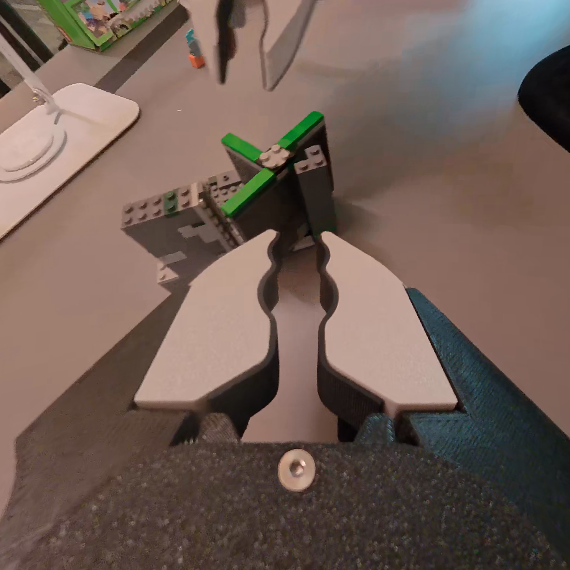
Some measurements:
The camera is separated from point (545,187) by 194 millimeters.
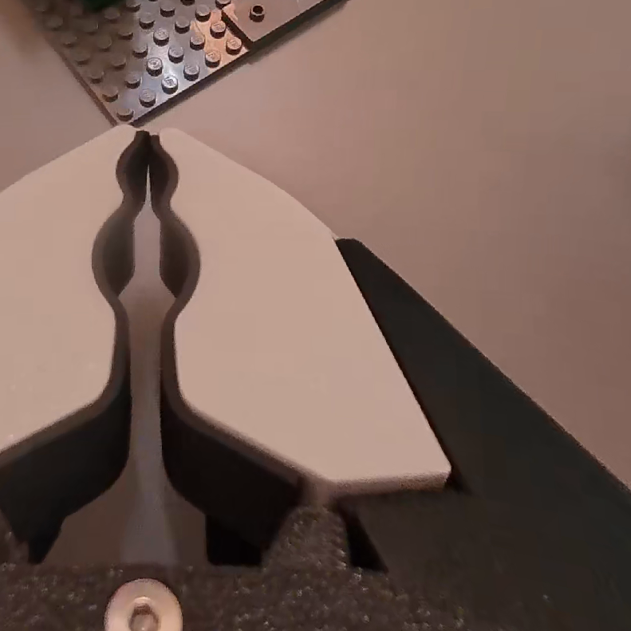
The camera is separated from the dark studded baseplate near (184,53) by 182 millimeters.
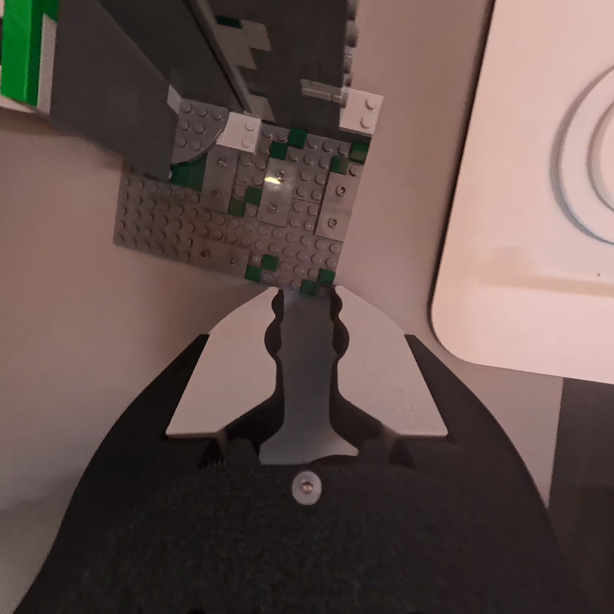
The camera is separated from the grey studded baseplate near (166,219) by 145 millimeters.
